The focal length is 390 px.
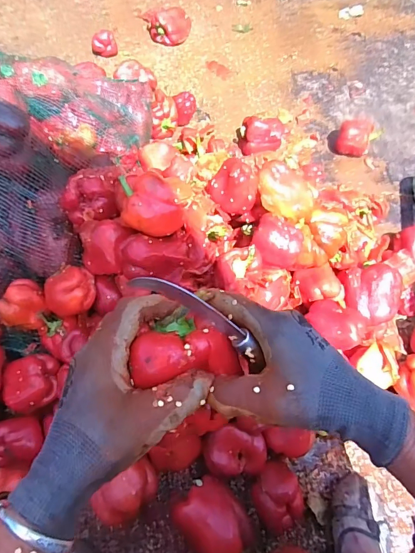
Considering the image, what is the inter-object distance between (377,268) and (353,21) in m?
1.098

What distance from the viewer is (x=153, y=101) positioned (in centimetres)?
102.0

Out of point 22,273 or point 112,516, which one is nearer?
point 112,516

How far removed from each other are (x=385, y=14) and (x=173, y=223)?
1.353 metres

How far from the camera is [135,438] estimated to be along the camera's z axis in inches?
9.81

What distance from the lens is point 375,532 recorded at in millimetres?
596

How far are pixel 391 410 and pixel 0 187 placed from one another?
664 millimetres

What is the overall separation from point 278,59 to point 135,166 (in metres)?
0.673

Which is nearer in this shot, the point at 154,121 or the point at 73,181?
the point at 73,181

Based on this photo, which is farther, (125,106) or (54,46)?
(54,46)

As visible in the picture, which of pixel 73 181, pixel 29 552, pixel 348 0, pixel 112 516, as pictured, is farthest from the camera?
pixel 348 0

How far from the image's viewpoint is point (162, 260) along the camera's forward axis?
56.7 centimetres

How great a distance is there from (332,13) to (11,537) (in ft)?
5.483

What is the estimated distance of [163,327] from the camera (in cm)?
30.0

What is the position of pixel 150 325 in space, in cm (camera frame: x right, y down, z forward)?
(-4.4, 3.8, 30.0)

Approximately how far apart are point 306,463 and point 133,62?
1.099 metres

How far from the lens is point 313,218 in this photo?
66.8 centimetres

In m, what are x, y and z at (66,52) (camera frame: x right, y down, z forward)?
(-0.453, -0.718, 1.243)

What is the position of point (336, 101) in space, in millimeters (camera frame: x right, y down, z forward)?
(379, -514, 1142)

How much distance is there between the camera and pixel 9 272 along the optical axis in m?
0.689

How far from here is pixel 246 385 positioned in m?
0.264

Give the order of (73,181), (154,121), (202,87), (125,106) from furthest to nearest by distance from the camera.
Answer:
1. (202,87)
2. (154,121)
3. (125,106)
4. (73,181)

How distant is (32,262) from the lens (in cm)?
68.6
